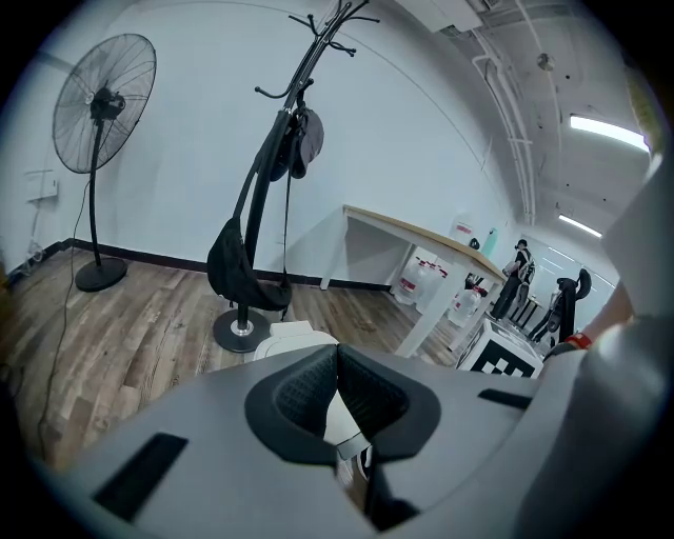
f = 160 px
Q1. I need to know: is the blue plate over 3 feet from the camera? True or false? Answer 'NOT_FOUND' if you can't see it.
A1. NOT_FOUND

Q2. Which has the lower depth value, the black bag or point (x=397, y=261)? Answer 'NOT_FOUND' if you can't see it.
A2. The black bag.

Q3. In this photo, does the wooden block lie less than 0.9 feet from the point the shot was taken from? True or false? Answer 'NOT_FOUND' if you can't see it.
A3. NOT_FOUND

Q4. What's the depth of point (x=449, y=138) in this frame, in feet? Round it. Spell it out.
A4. Four feet.

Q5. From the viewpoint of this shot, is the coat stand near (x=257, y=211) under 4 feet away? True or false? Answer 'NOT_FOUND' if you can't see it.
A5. True.

